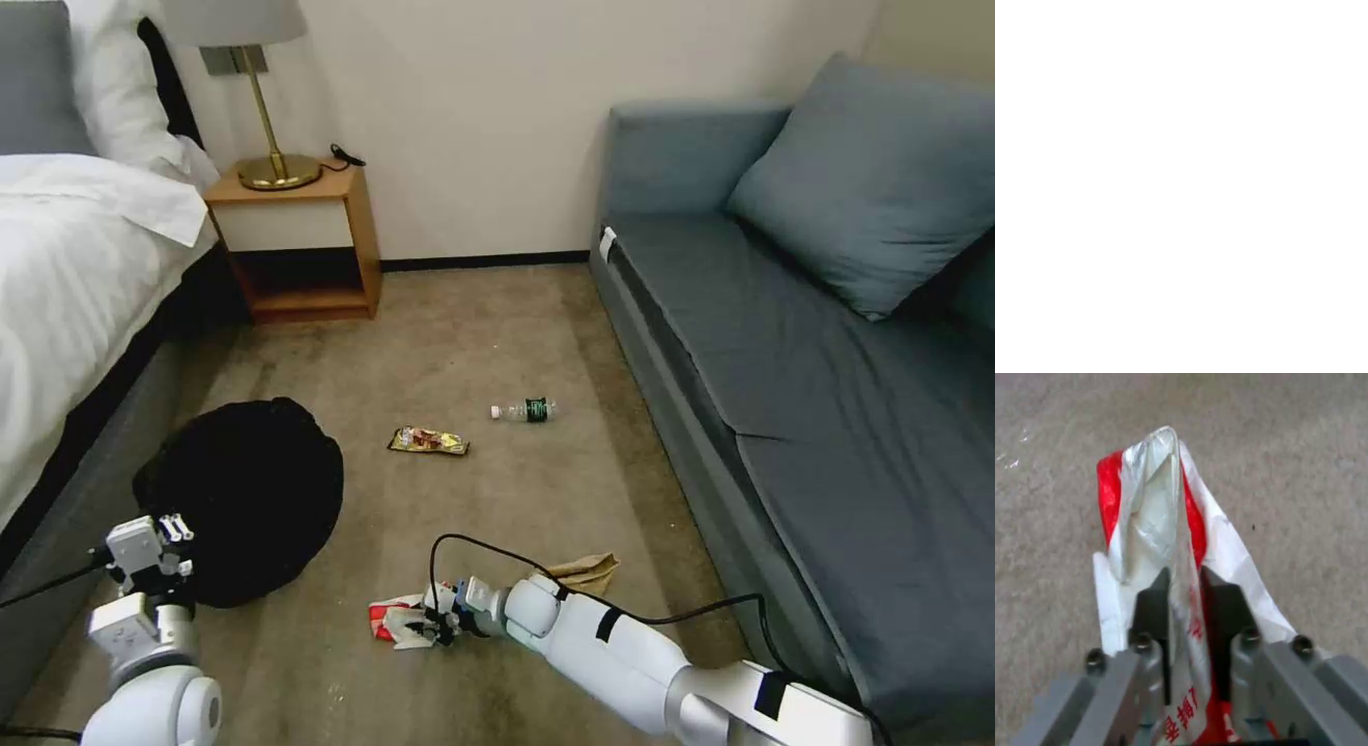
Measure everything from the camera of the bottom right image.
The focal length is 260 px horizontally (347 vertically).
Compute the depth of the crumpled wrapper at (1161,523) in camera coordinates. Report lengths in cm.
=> Approx. 13.0 cm
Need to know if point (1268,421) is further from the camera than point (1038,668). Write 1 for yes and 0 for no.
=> 1
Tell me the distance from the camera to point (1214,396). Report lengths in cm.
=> Approx. 20.3 cm
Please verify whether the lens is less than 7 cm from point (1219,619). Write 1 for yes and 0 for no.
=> 0
